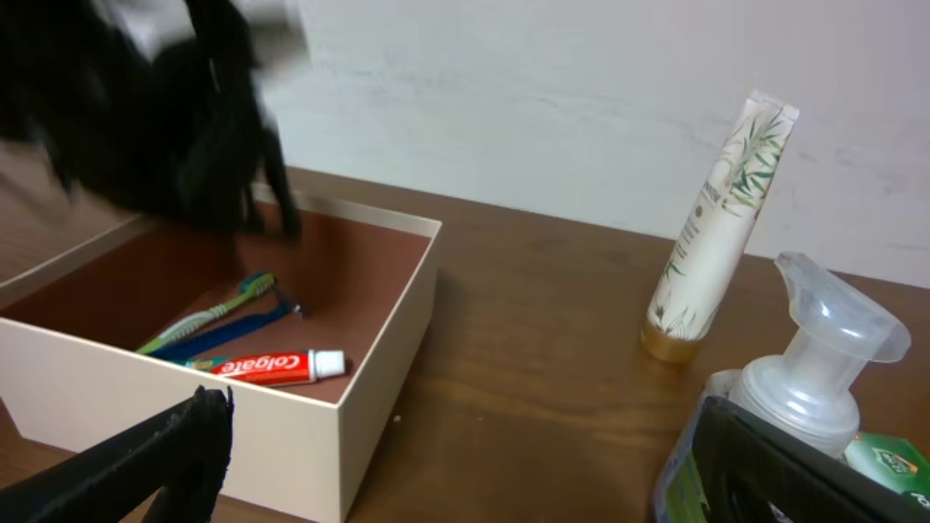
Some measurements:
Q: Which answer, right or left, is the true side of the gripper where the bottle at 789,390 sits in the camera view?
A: right
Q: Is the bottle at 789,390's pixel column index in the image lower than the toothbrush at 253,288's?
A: no
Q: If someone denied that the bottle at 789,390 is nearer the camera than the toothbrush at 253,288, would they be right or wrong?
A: wrong
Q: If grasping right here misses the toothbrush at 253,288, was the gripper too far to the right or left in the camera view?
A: right
